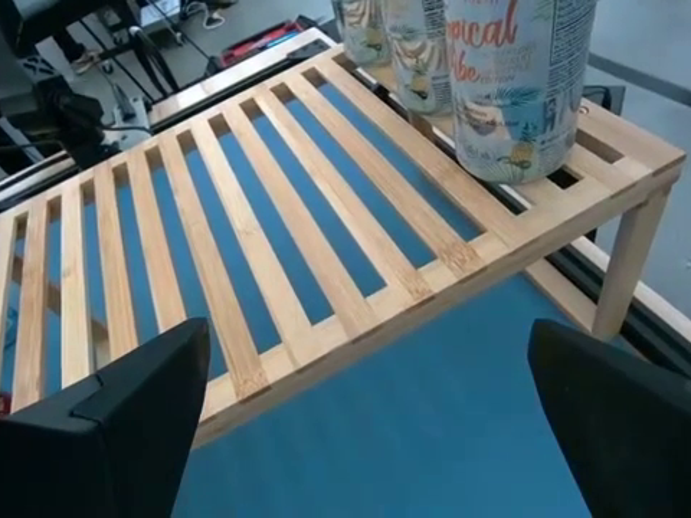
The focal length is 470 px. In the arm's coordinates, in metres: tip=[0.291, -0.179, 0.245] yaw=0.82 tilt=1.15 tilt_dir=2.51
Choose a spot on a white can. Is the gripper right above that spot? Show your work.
White can: pixel (517, 38)
Where the gripper would land: (417, 460)
Error right in the image ≈ 0.062 m
Error up in the image ≈ 0.115 m
Image right, in the arm's axes = (cos(yaw), sin(yaw)) = (cos(0.82), sin(0.82)) = (0.682, 0.731)
Image up, in the arm's axes = (-sin(yaw), cos(yaw)) = (-0.731, 0.682)
Move = error right * image right + error up * image up = 0.062 * (0.682, 0.731) + 0.115 * (-0.731, 0.682) = (-0.042, 0.124) m
New position = tip + move = (0.291, -0.179) + (-0.042, 0.124) = (0.249, -0.055) m
Distance to move = sqrt((-0.042)^2 + 0.124^2) = 0.131 m
Lined up (within 0.02 m)? 0.131 >= 0.02, so no
